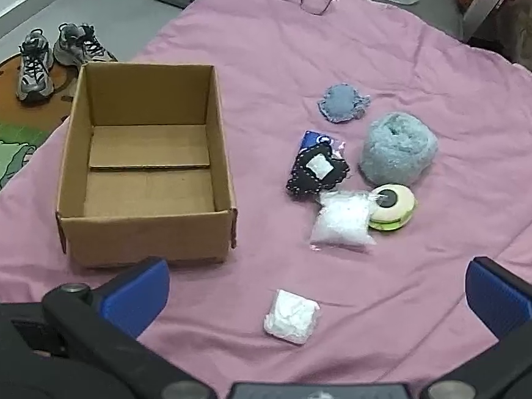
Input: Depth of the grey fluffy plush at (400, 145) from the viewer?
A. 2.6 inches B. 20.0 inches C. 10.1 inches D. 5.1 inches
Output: B
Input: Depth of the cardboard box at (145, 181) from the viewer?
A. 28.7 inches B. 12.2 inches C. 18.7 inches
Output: C
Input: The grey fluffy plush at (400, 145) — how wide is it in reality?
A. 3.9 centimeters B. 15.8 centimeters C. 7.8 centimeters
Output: C
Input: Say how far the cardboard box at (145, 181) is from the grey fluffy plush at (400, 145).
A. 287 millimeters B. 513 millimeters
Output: A
